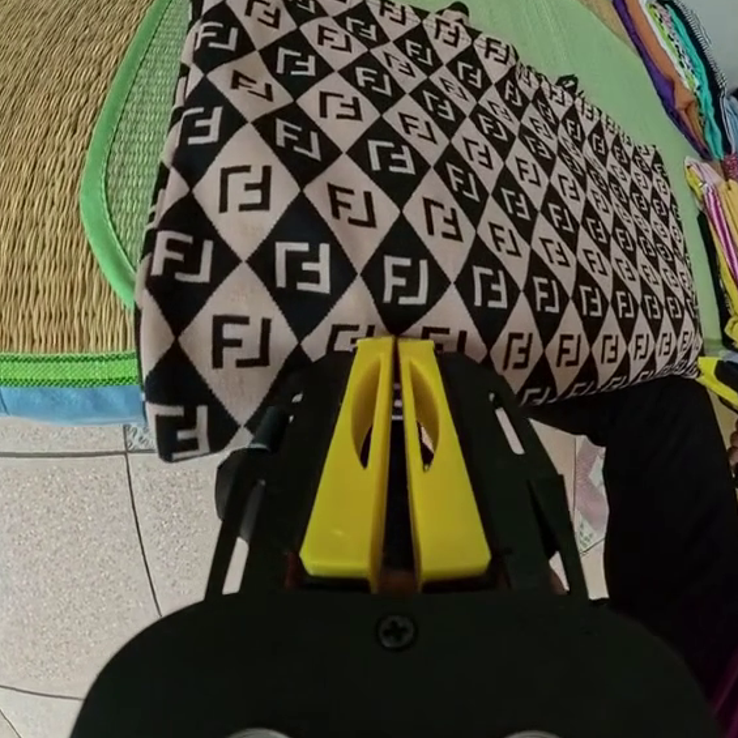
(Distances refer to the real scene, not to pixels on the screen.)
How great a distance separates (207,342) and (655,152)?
738 mm

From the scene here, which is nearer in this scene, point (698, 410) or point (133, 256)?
point (133, 256)

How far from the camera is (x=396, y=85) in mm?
245

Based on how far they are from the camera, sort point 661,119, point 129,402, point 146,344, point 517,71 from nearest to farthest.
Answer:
point 146,344
point 129,402
point 517,71
point 661,119

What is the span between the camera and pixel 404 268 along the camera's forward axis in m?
0.204

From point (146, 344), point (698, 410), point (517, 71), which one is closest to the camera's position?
point (146, 344)

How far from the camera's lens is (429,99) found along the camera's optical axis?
0.258 metres

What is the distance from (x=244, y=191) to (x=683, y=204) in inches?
37.35

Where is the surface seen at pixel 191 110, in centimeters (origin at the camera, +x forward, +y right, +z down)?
(17.2, -10.9, -15.2)

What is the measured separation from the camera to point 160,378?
153 mm

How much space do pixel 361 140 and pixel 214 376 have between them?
17.4cm

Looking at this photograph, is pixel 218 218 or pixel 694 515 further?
pixel 694 515

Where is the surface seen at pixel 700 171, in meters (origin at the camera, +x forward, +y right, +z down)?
(0.625, 0.867, -0.518)

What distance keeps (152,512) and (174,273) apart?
2.747 feet

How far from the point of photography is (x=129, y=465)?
2.453 feet

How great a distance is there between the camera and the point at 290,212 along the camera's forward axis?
183 mm

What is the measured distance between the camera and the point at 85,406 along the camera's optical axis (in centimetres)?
20.4

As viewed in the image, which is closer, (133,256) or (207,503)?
(133,256)

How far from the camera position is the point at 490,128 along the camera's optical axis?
11.16 inches

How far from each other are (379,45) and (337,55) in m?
0.060

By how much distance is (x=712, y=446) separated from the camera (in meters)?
0.415

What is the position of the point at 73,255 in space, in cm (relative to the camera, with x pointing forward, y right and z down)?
(18.2, -18.7, -6.9)

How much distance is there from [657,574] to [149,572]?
1.048m
